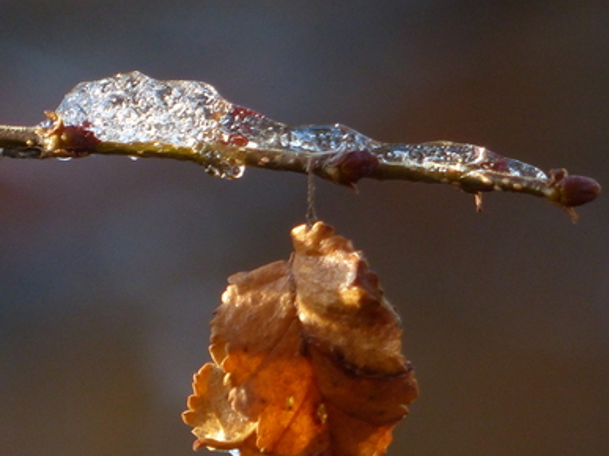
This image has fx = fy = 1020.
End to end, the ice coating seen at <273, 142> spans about 5.6 cm.
